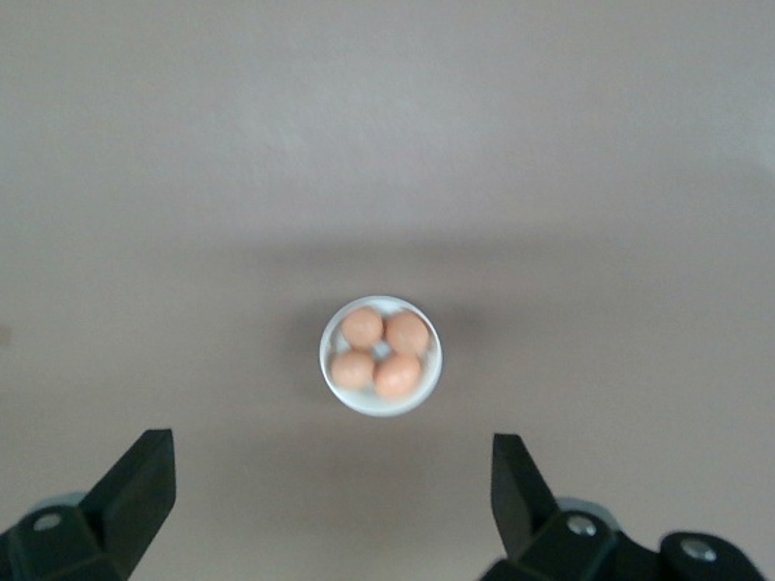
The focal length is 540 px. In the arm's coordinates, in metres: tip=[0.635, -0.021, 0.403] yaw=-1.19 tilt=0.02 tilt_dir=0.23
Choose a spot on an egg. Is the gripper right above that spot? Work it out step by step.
Egg: at (395, 377)
Where the gripper would land: (358, 266)
Error right in the image ≈ 0.036 m
Error up in the image ≈ -0.105 m
Image right, in the arm's axes = (cos(yaw), sin(yaw)) = (cos(-1.19), sin(-1.19)) = (0.372, -0.928)
Image up, in the arm's axes = (-sin(yaw), cos(yaw)) = (0.928, 0.372)
Move = error right × image right + error up × image up = 0.036 × (0.372, -0.928) + (-0.105) × (0.928, 0.372) = (-0.084, -0.072) m
Goal = tip + move = (0.635, -0.021) + (-0.084, -0.072) = (0.551, -0.093) m
Distance to move = √((-0.084)² + (-0.072)²) = 0.111 m
Lined up (within 0.02 m)? 0.111 ≥ 0.02, so no
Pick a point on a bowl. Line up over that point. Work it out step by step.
Bowl: at (365, 400)
Where the gripper would land: (358, 266)
Error right in the image ≈ 0.005 m
Error up in the image ≈ -0.131 m
Image right, in the arm's axes = (cos(yaw), sin(yaw)) = (cos(-1.19), sin(-1.19)) = (0.372, -0.928)
Image up, in the arm's axes = (-sin(yaw), cos(yaw)) = (0.928, 0.372)
Move = error right × image right + error up × image up = 0.005 × (0.372, -0.928) + (-0.131) × (0.928, 0.372) = (-0.120, -0.053) m
Goal = tip + move = (0.635, -0.021) + (-0.120, -0.053) = (0.515, -0.074) m
Distance to move = √((-0.120)² + (-0.053)²) = 0.131 m
Already lined up (within 0.02 m)? 0.131 ≥ 0.02, so no
